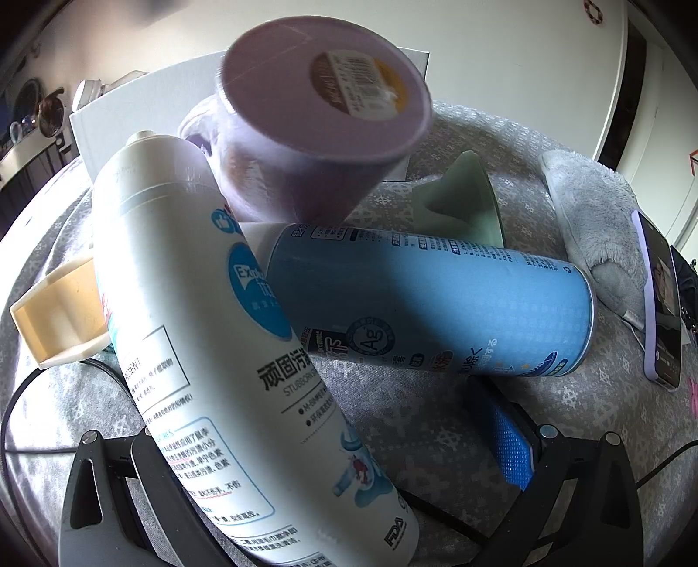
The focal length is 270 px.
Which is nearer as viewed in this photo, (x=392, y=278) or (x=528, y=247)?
(x=392, y=278)

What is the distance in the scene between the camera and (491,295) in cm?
7.5

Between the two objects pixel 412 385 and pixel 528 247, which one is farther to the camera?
pixel 528 247

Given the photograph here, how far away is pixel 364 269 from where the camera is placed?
7.7cm

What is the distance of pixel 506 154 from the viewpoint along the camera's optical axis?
0.280m

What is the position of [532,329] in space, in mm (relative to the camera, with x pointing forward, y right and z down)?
(75, 62, 12)

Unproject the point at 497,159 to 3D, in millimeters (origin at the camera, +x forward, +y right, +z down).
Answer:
(264, 182, -162)

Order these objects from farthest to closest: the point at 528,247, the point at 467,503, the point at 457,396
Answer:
the point at 528,247 > the point at 457,396 > the point at 467,503

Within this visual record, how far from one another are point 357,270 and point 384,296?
11mm

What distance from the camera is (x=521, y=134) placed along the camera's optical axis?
1.161ft

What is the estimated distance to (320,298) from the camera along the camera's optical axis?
0.077 metres

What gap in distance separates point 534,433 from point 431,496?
45 millimetres

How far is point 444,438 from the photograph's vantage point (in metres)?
0.092

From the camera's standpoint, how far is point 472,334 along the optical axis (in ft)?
0.252

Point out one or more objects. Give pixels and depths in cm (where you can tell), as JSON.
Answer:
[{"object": "barcode sticker", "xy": [360, 85]}, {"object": "phone", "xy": [661, 301]}, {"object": "blue spray can", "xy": [436, 305], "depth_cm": 7.6}]

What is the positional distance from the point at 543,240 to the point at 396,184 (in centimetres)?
13.3

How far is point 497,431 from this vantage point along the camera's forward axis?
3.04 inches

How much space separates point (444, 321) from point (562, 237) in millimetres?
200
